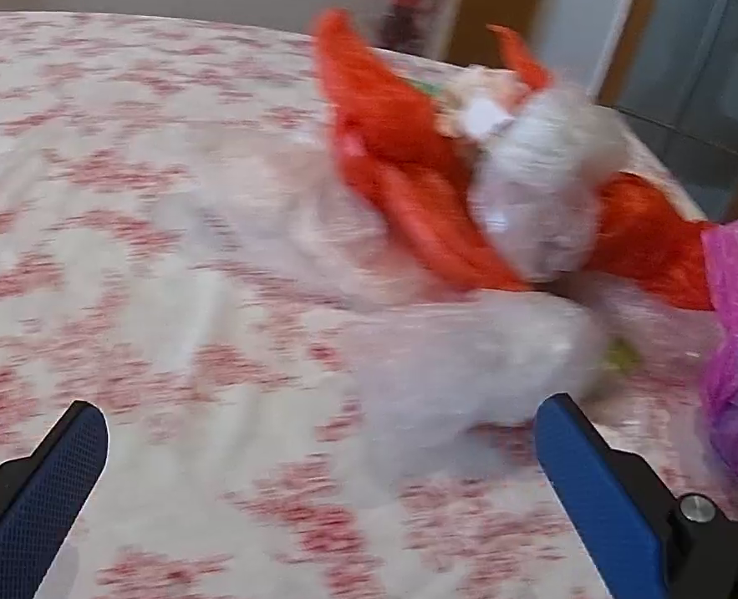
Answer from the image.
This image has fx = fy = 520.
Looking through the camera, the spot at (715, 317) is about 0.245 metres away.
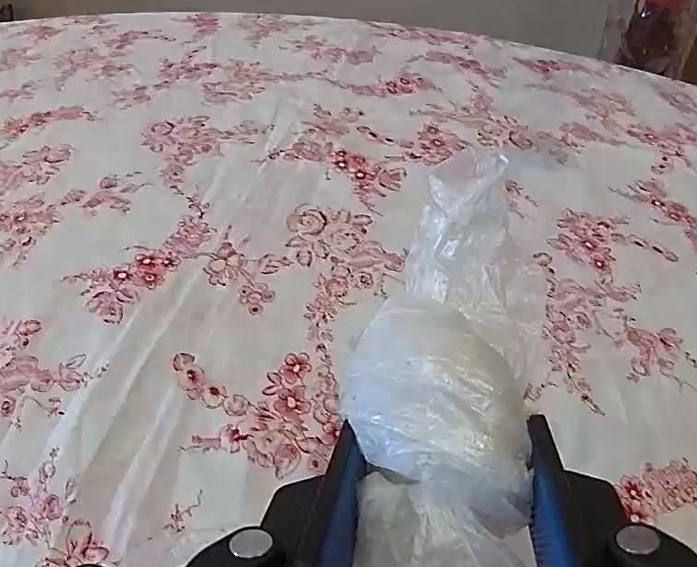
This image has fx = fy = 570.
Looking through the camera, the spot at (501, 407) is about 0.112 metres away.
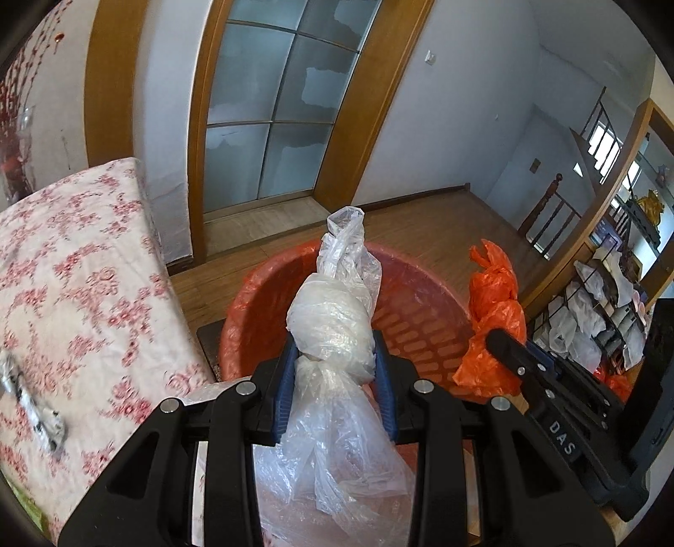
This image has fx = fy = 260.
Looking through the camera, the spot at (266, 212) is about 1.541 metres away.
